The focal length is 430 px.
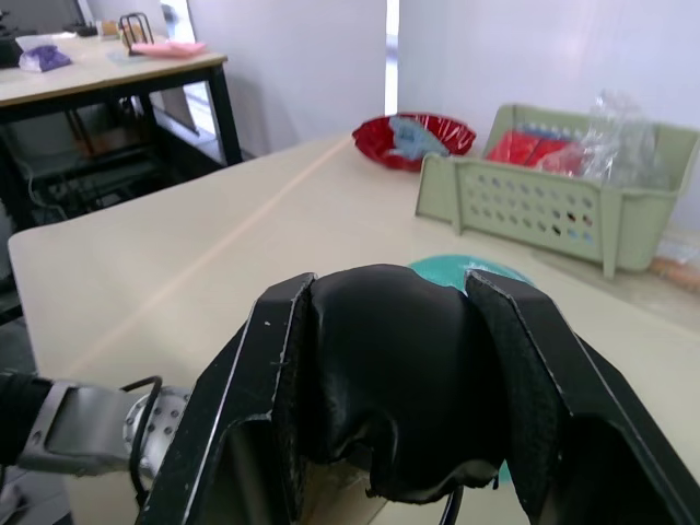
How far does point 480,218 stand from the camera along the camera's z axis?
1.906ft

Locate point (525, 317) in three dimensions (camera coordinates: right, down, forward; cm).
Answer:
(2.8, 1.0, 6.8)

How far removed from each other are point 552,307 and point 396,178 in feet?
2.317

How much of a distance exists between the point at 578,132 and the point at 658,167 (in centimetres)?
18.6

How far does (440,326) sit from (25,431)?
12.83 inches

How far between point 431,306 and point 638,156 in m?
0.541

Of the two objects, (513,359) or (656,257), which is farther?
(656,257)

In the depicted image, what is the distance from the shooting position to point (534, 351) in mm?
63

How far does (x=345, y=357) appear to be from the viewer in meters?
0.071

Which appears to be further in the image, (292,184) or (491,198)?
(292,184)

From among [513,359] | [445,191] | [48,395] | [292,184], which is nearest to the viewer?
[513,359]

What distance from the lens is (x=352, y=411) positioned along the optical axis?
0.066 meters

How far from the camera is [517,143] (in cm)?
68.2

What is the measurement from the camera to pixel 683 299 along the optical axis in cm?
47.6

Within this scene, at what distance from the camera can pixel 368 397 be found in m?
0.067

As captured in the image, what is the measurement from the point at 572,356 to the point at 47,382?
0.353 meters

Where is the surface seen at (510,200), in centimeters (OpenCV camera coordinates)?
(21.0, -7.4, 54.5)

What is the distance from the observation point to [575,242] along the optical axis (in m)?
0.516

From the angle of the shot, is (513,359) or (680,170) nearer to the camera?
(513,359)

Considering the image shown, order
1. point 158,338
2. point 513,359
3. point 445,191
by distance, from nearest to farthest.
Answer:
point 513,359, point 158,338, point 445,191

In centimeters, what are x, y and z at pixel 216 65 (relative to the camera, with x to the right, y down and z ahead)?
(-43.4, -63.9, 140.2)

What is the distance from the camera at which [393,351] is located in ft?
0.234

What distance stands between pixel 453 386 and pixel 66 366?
1.682 ft
